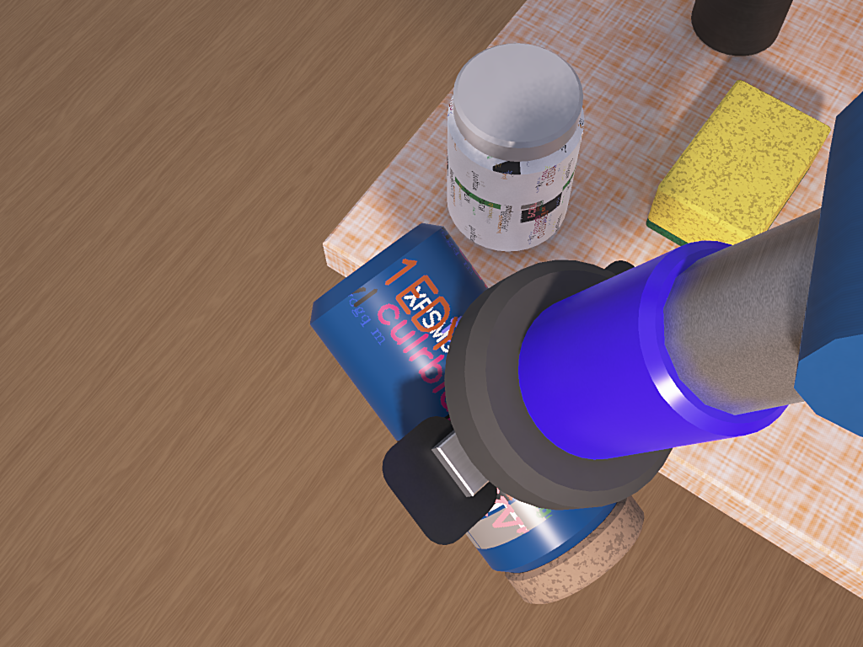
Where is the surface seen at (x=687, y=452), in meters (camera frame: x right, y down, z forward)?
(0.128, 0.065, 0.520)

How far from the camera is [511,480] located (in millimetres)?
325

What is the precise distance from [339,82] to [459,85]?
4.173ft

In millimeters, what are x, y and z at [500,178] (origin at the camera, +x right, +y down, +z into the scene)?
(33, -70, 500)

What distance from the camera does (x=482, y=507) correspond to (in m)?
0.346

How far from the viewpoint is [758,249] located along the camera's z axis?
0.236 meters

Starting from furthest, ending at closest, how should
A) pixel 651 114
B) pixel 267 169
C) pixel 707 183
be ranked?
1. pixel 267 169
2. pixel 651 114
3. pixel 707 183

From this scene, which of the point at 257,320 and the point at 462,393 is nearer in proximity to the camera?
the point at 462,393

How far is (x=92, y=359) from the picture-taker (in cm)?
151.3

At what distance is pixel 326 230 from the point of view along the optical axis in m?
1.601

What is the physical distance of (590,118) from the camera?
60.7cm

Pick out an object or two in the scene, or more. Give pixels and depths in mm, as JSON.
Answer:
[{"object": "jar", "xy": [512, 145], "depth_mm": 480}]

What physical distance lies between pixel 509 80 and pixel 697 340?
0.898 ft

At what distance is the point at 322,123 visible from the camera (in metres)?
1.687

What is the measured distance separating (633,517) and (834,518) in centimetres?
16.2

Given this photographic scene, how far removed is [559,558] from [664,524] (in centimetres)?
106.5

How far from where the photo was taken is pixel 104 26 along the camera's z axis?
5.830ft

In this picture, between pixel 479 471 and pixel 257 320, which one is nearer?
pixel 479 471
